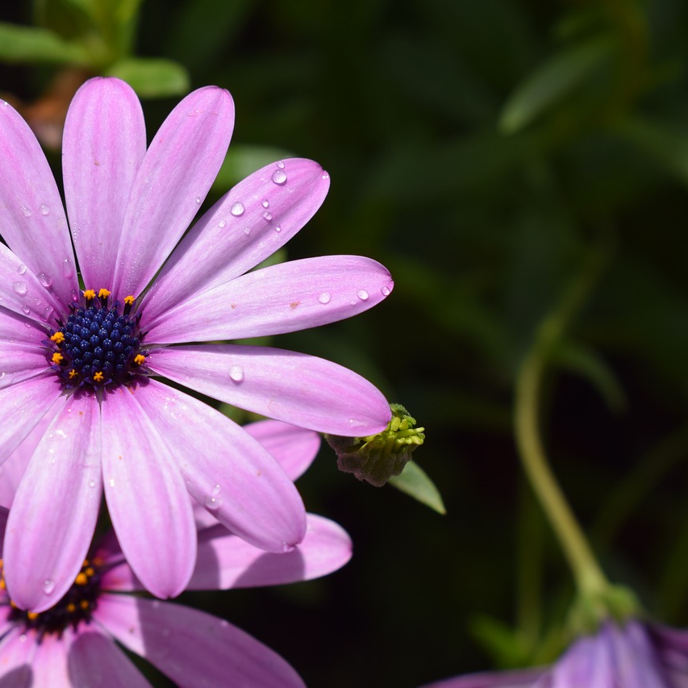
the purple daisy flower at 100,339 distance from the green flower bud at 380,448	35 millimeters
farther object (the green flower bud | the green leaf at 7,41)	the green leaf
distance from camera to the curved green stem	217 millimeters
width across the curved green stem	3 millimeters
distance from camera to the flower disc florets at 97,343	164 millimeters
